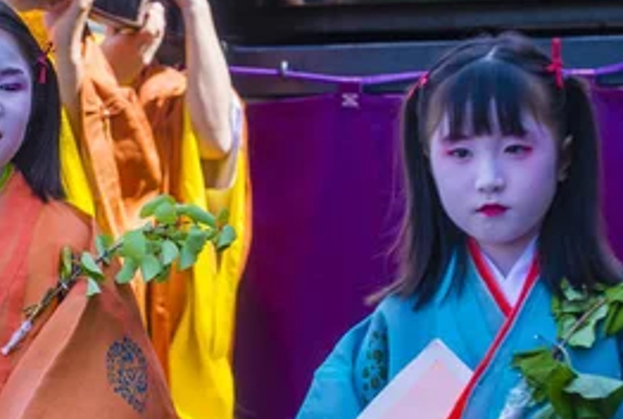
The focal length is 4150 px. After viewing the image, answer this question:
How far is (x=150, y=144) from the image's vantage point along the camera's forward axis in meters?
9.98

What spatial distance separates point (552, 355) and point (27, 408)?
1.01m

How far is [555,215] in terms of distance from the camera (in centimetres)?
698

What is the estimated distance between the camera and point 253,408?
35.7ft

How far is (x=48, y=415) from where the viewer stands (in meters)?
7.15

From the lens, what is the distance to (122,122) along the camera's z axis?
32.3 ft

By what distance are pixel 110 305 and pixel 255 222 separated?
11.4ft

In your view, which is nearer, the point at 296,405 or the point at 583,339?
the point at 583,339

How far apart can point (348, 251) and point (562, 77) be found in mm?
3592

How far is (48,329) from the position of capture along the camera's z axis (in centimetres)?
731

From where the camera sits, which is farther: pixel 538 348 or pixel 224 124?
pixel 224 124

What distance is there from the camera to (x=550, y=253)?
273 inches

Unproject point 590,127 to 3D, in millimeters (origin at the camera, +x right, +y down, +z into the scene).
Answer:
(473, -139, 7023)

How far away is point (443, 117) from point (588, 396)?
2.11ft

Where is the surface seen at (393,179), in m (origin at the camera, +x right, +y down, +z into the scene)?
(0.21, -0.08, 10.46)

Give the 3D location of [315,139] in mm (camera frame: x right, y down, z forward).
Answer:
(9, -181, 10688)

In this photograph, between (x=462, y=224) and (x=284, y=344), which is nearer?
(x=462, y=224)

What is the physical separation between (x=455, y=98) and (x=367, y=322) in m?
0.45

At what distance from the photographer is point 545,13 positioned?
1053 cm

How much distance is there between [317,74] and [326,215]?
1.19 feet

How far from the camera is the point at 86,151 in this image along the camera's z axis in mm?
9649
